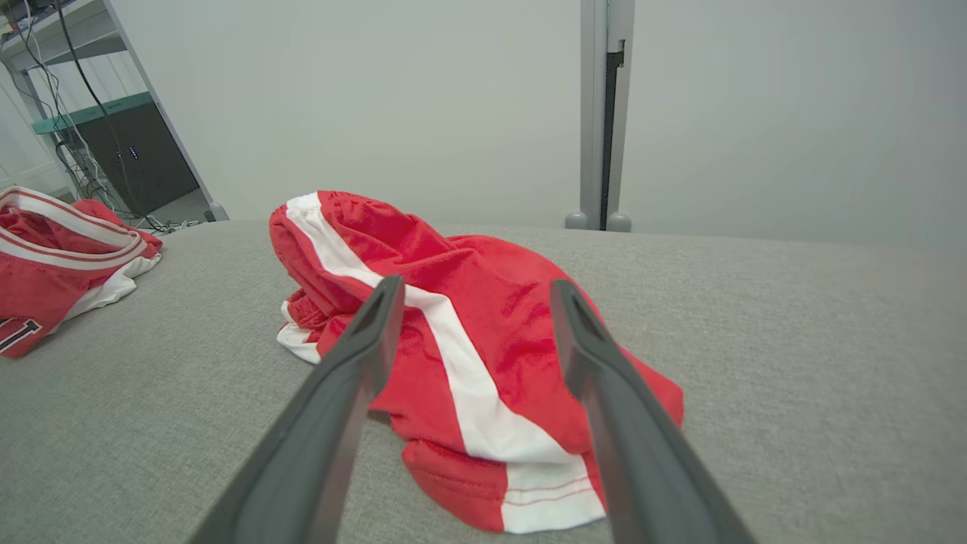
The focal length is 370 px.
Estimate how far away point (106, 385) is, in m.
0.26
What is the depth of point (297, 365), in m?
0.24
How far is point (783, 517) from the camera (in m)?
0.14
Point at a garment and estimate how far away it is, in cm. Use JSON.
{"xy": [488, 418], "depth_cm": 16.7}
